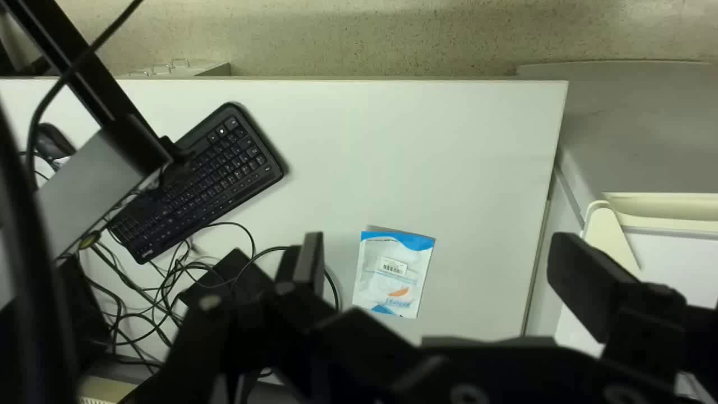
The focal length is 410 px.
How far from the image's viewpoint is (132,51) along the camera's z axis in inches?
61.82

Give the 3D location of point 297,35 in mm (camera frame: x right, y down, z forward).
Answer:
(-211, -571, 1394)

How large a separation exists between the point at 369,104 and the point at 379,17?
779 millimetres

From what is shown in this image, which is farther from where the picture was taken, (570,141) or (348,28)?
(348,28)

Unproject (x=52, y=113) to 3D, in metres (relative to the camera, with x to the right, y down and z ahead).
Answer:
(-0.611, -0.180, 0.818)

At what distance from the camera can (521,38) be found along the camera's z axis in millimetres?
1245

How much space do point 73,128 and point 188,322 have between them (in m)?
0.915

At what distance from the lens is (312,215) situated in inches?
31.17

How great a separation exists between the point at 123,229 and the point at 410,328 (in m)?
0.656

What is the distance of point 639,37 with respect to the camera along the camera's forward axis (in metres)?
1.177

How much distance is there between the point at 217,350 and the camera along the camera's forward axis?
0.090 m

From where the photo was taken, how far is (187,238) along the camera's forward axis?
891 mm

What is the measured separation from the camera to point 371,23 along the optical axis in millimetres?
1321

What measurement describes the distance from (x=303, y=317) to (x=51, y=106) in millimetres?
949

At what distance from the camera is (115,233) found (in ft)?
2.975

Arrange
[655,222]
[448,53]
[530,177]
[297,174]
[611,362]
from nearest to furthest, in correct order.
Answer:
1. [611,362]
2. [655,222]
3. [530,177]
4. [297,174]
5. [448,53]

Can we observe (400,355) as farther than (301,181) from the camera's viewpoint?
No

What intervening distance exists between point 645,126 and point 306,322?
82.1 centimetres

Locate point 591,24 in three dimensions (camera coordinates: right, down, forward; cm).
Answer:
(66.8, -51.6, 118.9)

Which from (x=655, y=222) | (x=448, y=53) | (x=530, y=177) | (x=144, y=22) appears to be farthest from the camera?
(x=144, y=22)

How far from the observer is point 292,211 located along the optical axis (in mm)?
798

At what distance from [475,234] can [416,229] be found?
4.10 inches

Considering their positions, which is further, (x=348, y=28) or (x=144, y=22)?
(x=144, y=22)
